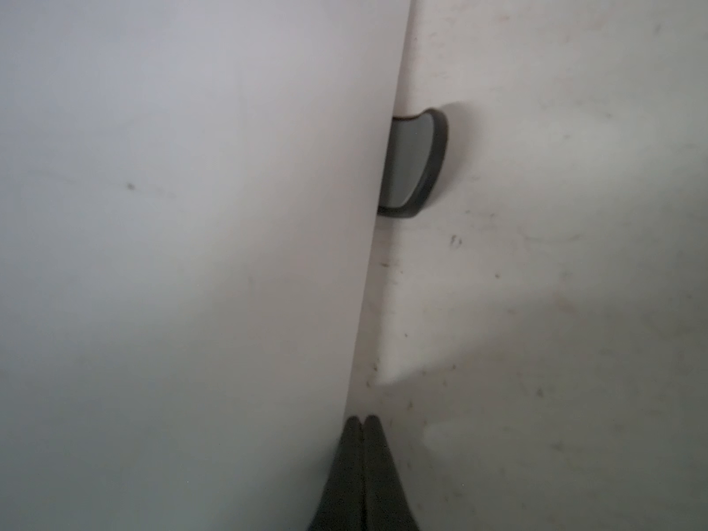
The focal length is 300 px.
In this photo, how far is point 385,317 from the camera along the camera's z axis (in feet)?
0.319

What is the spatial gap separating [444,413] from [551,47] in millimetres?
107

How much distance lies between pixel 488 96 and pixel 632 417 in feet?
0.303

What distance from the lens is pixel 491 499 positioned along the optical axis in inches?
3.36

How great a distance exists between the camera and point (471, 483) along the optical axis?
87mm

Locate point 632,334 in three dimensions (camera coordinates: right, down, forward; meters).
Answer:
(0.074, 0.017, 0.077)

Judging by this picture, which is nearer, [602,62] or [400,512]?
[400,512]

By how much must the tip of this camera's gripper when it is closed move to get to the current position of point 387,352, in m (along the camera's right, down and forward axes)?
(0.008, -0.024, 0.001)

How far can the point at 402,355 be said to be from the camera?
9.5 cm

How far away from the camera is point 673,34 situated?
0.256ft

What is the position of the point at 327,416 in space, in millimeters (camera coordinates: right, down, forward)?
(-9, 46, 98)

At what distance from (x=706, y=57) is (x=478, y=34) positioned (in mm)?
59

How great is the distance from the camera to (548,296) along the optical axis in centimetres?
8.3

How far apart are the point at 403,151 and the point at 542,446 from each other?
89 mm

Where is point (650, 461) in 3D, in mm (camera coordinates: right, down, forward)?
(76, 47, 75)

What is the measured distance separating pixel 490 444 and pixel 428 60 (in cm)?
11.3

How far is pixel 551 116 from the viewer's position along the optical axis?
0.280ft

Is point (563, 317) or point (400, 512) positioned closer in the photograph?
point (400, 512)

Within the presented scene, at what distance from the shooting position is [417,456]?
92 mm

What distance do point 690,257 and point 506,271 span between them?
44mm

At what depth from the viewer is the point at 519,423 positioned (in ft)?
0.276

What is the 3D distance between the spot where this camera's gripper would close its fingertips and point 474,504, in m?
0.037
